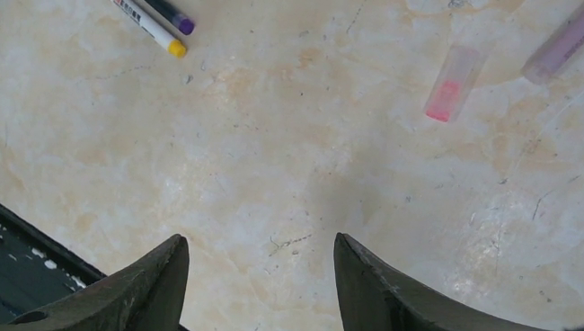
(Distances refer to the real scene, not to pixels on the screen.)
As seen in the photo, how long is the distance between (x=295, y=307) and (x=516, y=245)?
0.136 meters

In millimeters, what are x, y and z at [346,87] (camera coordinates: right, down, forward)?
(32, -46, 239)

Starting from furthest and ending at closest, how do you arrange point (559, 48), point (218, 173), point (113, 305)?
point (218, 173) > point (559, 48) > point (113, 305)

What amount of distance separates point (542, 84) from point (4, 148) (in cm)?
39.1

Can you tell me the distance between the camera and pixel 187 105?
10.57 inches

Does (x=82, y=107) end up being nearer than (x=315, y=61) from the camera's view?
No

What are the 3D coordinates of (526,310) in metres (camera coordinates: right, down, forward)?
(0.130, 0.081, 0.216)

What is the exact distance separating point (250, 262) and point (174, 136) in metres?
0.103

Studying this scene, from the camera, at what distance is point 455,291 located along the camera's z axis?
0.226 meters

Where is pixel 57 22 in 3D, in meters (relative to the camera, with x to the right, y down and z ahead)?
(-0.182, -0.110, 0.296)

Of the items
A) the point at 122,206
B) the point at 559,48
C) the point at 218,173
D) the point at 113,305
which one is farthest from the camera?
the point at 122,206

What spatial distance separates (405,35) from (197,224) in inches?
7.07

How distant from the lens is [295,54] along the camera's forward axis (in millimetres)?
247

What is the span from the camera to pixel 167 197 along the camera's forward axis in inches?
10.84

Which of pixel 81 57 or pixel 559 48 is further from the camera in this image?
pixel 81 57

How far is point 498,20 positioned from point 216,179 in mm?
189

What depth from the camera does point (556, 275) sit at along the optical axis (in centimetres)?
21.2

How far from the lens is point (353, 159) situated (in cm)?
23.9

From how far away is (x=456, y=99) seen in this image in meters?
0.222

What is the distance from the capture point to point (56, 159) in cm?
30.2

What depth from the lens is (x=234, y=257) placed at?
0.263m

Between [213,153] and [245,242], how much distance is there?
0.064m

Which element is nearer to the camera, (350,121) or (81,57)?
(350,121)
